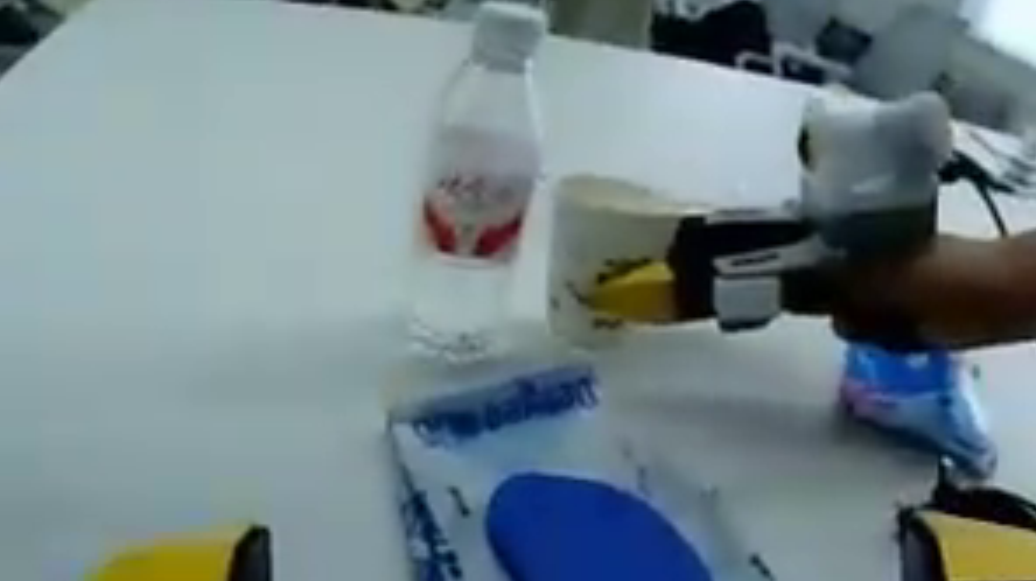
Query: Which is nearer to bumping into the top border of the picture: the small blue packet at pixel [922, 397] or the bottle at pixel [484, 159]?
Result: the bottle
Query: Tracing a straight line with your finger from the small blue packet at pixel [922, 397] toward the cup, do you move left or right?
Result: left
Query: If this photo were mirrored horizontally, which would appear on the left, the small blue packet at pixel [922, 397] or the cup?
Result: the small blue packet
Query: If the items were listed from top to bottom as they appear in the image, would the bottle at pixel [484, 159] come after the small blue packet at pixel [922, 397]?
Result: no
